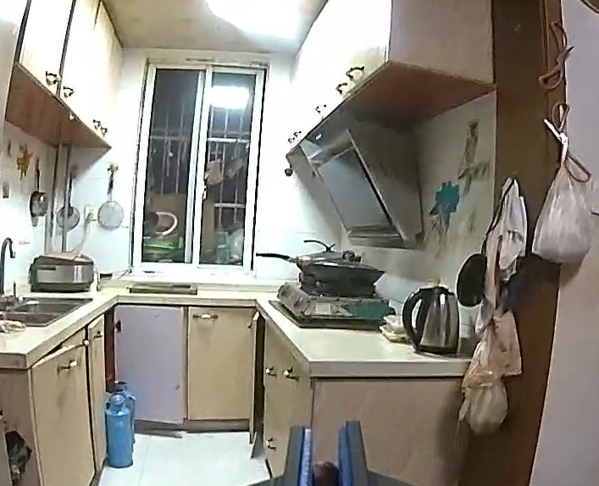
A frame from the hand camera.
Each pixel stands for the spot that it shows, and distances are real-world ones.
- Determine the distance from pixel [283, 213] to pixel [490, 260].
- ~2.08 meters
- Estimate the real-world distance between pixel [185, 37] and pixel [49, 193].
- ~1.24 meters
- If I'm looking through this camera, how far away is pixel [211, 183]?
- ~3.35 meters
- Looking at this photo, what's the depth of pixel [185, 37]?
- ~2.98 meters
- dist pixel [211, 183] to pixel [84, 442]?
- ~1.94 meters
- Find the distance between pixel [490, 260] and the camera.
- ~1.32 meters
